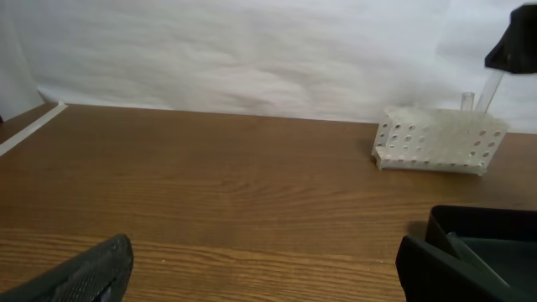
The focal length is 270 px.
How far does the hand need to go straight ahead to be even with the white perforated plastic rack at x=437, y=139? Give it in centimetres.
around 34.6 centimeters
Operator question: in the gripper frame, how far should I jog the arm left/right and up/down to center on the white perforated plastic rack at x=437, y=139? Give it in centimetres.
26.0 centimeters to the right; 10.4 centimeters down
